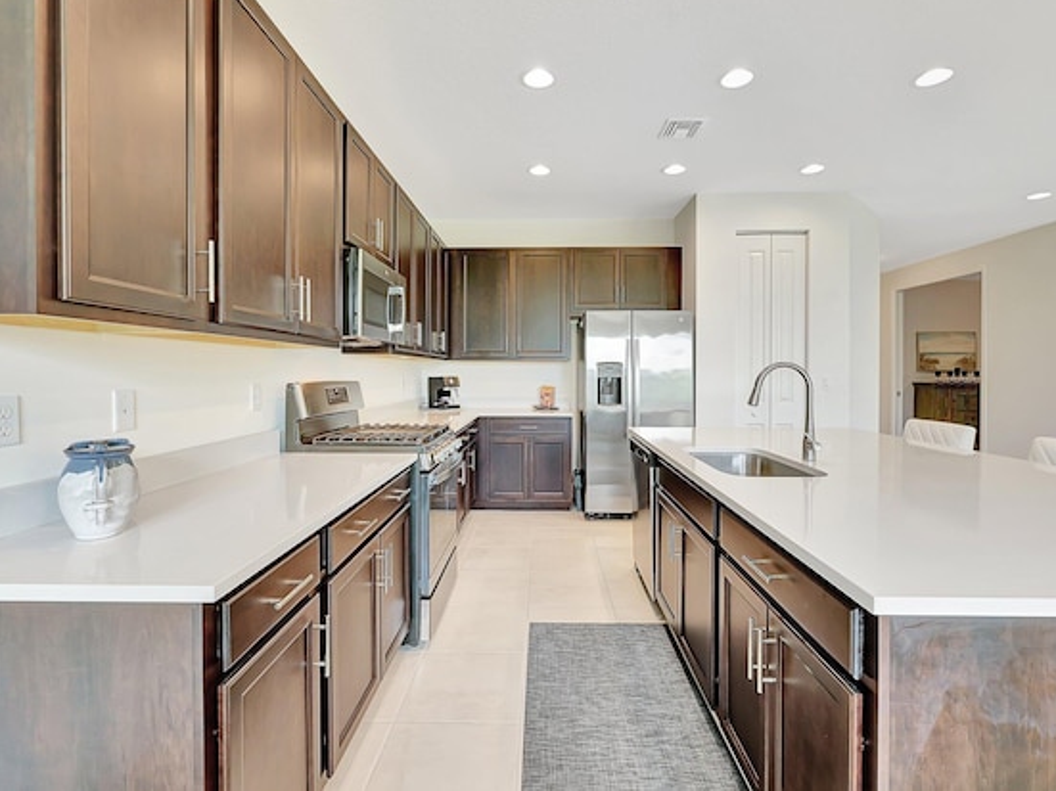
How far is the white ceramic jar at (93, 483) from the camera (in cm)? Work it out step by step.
Edges: (99, 439), (98, 539)
Actual size ~ 21.3 cm
Size in the image = sqrt((99 - 98)**2 + (539 - 439)**2) = 100 px
Focal length ~ 540 px
Depth = focal length * actual size / size in the image = 540 * 21.3 / 100 = 115.0 cm
